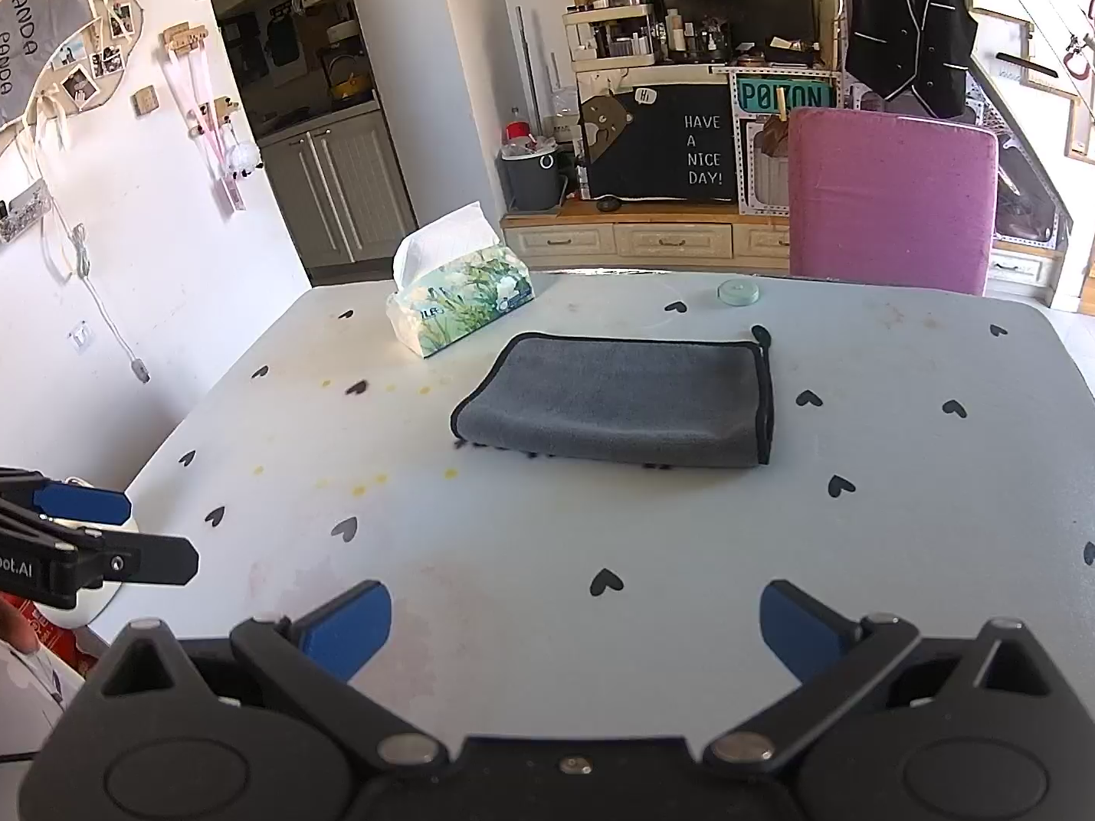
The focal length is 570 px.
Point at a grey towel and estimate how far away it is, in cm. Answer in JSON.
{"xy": [582, 398], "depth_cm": 56.1}
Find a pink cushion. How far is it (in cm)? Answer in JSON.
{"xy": [893, 201], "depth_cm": 155.0}
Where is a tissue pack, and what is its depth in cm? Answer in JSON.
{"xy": [454, 291], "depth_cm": 67.0}
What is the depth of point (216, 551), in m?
0.499
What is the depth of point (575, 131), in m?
2.225
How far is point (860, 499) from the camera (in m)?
0.431
